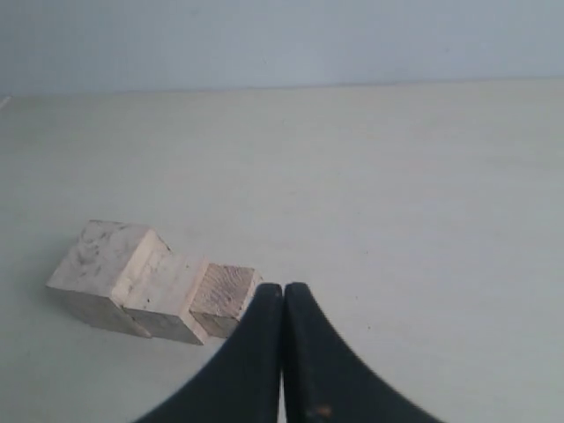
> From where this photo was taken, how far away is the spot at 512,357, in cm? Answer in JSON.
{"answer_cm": 34.0}
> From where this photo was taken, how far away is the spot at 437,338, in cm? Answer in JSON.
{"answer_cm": 36.4}
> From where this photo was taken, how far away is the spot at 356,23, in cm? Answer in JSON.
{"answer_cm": 53.3}
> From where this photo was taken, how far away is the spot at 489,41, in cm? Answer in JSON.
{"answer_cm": 50.0}
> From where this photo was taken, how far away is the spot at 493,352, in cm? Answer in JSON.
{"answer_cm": 34.6}
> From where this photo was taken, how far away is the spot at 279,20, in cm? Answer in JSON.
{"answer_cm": 56.8}
